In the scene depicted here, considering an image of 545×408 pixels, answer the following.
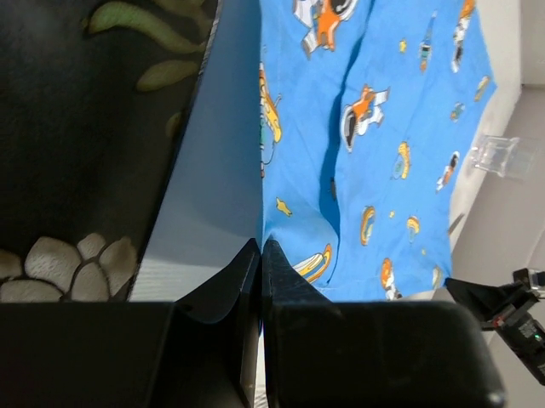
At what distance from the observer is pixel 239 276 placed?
0.10m

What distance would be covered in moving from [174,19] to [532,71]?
89.2cm

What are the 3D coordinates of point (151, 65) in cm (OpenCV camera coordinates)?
(-4.8, -5.6, 12.8)

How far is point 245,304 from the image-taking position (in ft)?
0.26

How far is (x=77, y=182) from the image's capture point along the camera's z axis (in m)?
0.13

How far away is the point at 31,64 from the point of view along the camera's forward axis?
0.349ft

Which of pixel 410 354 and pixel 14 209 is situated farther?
pixel 14 209

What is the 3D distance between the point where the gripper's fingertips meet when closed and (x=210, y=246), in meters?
0.07

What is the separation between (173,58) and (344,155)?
17.0cm

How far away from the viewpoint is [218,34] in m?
0.16

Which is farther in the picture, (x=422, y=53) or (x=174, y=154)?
(x=422, y=53)

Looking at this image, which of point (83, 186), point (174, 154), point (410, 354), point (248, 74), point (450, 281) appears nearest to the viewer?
point (410, 354)

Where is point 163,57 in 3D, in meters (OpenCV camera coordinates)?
(-0.044, -0.059, 0.129)

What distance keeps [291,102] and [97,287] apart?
14.8cm

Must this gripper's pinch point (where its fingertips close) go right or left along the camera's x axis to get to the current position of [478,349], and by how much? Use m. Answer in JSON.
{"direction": "right", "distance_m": 0.026}

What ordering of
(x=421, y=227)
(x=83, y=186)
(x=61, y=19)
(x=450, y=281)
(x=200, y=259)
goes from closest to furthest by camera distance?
1. (x=61, y=19)
2. (x=83, y=186)
3. (x=200, y=259)
4. (x=421, y=227)
5. (x=450, y=281)

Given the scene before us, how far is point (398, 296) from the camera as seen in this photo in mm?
435

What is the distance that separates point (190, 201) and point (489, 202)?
85.8 cm

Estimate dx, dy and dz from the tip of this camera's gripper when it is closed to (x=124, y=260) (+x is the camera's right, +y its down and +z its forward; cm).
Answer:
(-6.0, 0.6, -0.4)

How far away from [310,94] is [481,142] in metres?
0.54

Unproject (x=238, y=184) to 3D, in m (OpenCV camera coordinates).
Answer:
(-0.022, -0.015, 0.202)

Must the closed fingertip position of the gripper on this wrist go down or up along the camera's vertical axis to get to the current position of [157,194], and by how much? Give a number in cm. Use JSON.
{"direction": "up", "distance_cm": 2.3}

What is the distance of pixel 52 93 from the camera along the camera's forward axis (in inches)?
4.40

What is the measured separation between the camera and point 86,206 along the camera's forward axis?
0.430 feet

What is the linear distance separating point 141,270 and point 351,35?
0.20 meters

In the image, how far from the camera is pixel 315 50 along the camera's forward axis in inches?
8.26

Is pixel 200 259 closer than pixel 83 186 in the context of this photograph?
No
